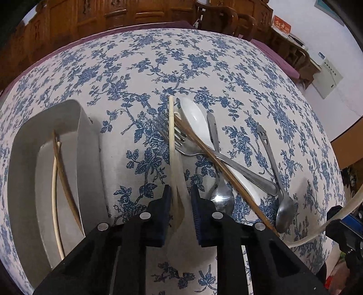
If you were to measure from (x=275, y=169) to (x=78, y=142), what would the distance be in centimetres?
22.7

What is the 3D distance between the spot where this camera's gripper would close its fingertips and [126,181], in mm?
57

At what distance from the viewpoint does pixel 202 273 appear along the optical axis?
0.104 metres

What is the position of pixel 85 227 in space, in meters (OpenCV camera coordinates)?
(-0.064, 0.049, 0.067)

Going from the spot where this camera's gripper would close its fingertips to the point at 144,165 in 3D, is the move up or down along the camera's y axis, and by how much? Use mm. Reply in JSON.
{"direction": "up", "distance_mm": 23}

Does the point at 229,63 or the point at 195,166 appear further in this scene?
the point at 229,63

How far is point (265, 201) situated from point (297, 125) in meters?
0.203

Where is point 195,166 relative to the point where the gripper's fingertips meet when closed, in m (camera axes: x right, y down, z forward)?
(0.016, -0.021, 0.020)

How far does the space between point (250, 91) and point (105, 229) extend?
290mm

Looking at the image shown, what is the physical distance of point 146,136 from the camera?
0.158m

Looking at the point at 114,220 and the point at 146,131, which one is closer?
the point at 114,220

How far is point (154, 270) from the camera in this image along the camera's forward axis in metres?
0.100

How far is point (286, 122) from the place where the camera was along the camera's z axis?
21.2 centimetres

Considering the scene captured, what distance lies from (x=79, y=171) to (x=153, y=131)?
9.7 cm

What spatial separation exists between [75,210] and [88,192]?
5.0cm

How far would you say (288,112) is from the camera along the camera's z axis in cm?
23.0

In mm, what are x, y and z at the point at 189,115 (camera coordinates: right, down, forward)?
(9, -45, 158)

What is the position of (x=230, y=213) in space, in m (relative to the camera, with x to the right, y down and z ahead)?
(0.052, 0.063, 0.133)

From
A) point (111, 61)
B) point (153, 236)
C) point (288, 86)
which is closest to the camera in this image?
point (153, 236)

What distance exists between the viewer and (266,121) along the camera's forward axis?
200 millimetres

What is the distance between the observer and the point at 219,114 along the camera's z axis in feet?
0.611

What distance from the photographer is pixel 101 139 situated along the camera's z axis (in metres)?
0.148

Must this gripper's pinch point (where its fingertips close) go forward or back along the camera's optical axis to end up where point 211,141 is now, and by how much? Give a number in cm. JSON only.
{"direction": "forward", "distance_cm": 3.3}

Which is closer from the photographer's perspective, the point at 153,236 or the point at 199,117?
the point at 153,236

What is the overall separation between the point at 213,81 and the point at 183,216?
0.219 metres

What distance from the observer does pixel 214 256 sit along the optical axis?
113mm

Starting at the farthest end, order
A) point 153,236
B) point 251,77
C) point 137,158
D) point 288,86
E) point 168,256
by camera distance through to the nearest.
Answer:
1. point 288,86
2. point 251,77
3. point 137,158
4. point 168,256
5. point 153,236
